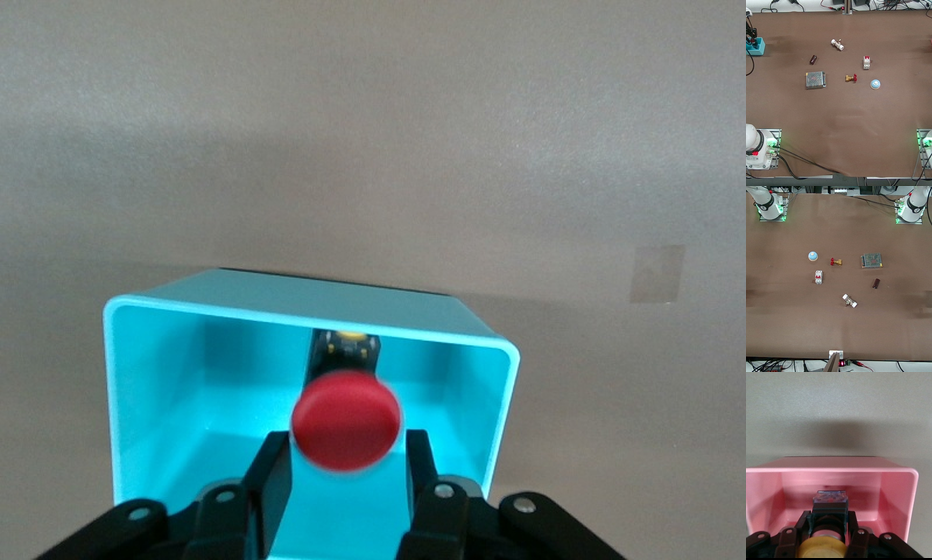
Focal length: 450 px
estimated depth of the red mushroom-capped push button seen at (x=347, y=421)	5.7 inches
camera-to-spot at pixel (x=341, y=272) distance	8.7 inches
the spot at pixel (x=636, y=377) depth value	9.3 inches
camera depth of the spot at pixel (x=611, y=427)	9.6 inches
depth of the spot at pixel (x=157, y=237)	8.5 inches
